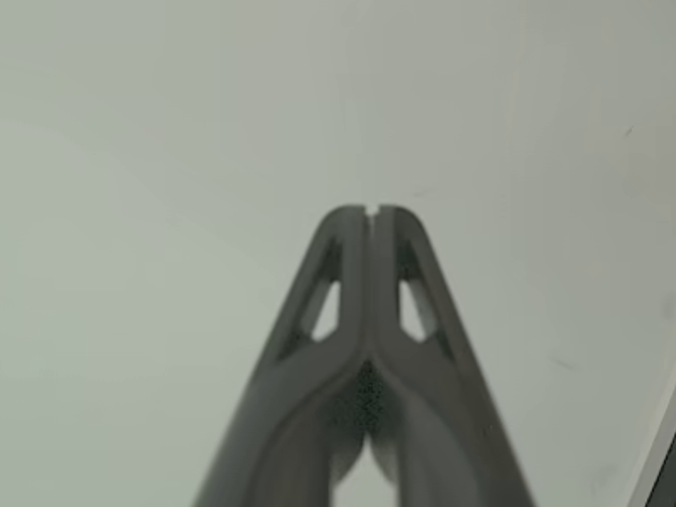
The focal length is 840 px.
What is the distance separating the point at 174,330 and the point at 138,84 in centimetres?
26.4

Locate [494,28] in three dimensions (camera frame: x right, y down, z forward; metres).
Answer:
(0.126, -0.183, 0.657)

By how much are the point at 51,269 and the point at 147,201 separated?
12.0 centimetres

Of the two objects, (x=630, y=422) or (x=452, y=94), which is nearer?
(x=452, y=94)

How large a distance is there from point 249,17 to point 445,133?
0.636 ft

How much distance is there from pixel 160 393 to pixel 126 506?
0.185 metres

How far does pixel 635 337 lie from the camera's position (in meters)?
0.860

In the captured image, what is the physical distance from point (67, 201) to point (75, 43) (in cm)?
15.2

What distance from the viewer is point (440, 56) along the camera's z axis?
26.41 inches

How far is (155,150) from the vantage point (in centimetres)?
71.7

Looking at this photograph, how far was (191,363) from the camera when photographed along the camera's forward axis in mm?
862

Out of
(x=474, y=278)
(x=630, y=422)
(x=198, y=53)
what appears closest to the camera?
(x=198, y=53)

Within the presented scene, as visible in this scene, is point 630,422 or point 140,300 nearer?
point 140,300

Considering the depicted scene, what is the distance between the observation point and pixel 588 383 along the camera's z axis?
89.7cm

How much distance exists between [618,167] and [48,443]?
0.653 metres

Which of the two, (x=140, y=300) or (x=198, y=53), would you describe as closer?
(x=198, y=53)

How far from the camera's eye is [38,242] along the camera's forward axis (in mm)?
769

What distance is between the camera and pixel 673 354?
2.874ft

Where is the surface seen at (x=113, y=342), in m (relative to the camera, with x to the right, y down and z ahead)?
(-0.222, 0.086, 0.845)

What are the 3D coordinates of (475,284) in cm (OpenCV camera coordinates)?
(13.3, 3.0, 81.3)

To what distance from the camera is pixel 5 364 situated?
2.807ft

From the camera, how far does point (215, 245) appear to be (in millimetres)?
778

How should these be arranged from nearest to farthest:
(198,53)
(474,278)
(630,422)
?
(198,53)
(474,278)
(630,422)
